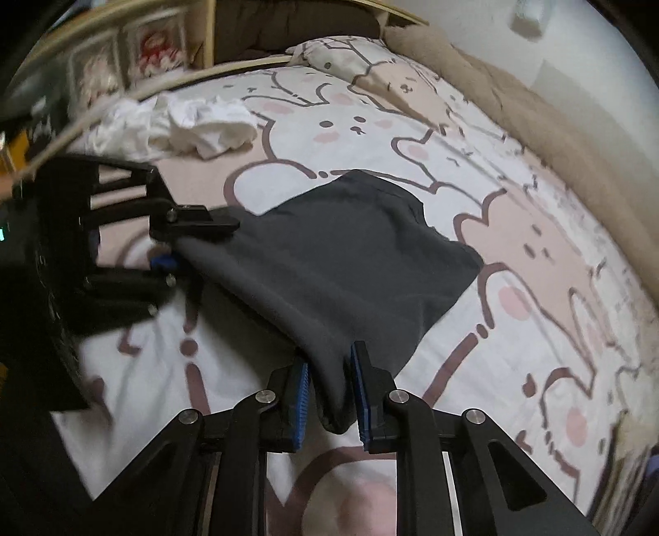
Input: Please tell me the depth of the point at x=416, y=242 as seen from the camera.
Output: 8.2 inches
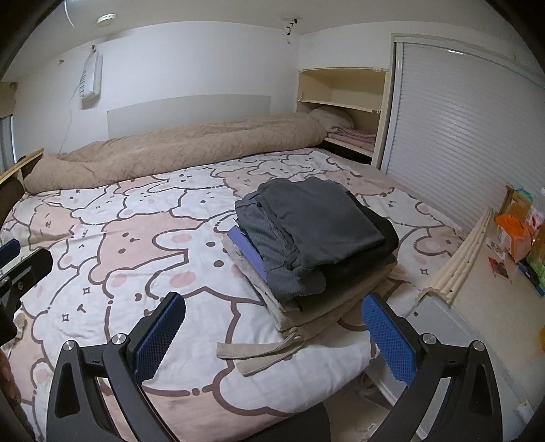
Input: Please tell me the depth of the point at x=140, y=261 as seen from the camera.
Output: 17.8 inches
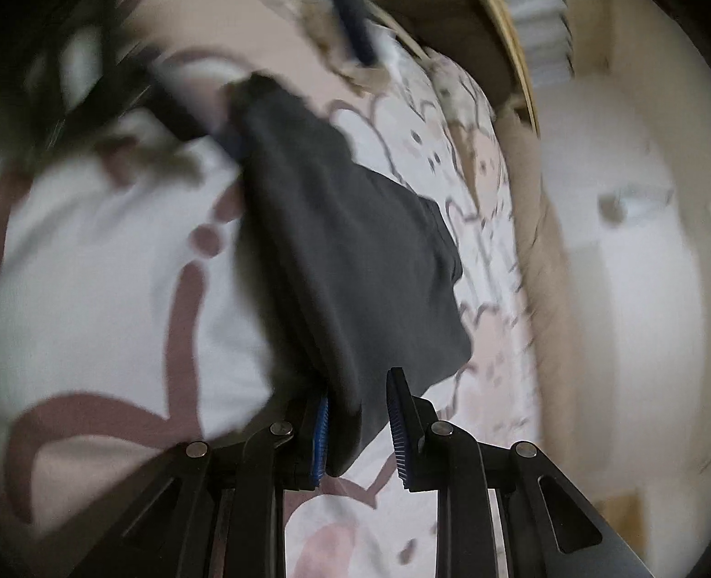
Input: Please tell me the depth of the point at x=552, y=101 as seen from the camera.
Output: 35.1 inches
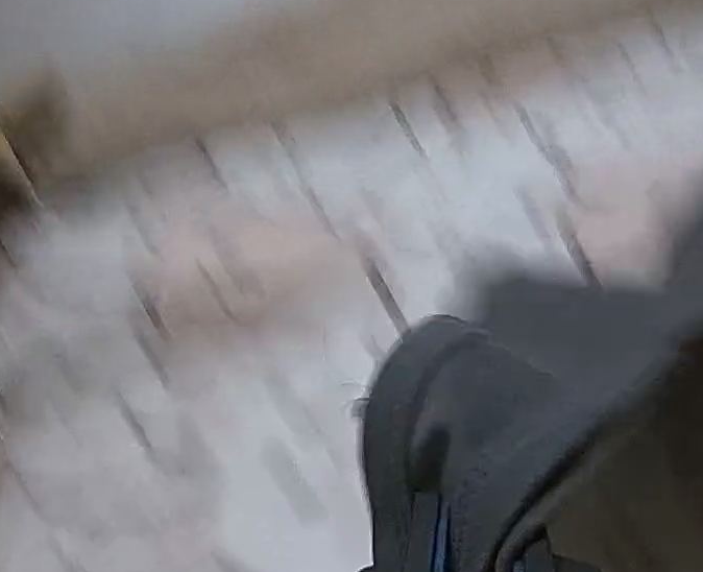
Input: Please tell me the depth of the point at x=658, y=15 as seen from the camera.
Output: 35.6 inches
